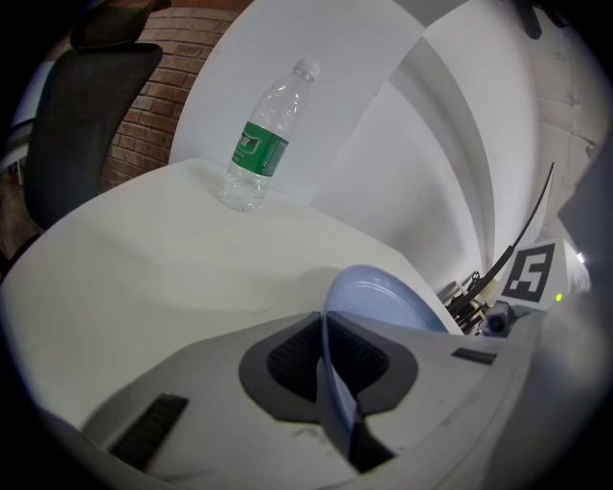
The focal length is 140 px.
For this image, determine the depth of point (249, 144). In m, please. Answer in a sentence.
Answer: Relative to the camera, point (249, 144) sits at a depth of 0.149 m.
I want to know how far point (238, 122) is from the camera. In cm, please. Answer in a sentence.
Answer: From where the picture was taken, point (238, 122) is about 25.3 cm away.
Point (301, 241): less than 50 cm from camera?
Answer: yes
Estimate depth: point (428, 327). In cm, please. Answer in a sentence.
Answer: In this image, the depth of point (428, 327) is roughly 16.5 cm.
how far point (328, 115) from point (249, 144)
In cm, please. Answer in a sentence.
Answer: Point (328, 115) and point (249, 144) sit about 24.5 cm from each other.
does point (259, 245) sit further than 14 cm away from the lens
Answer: yes
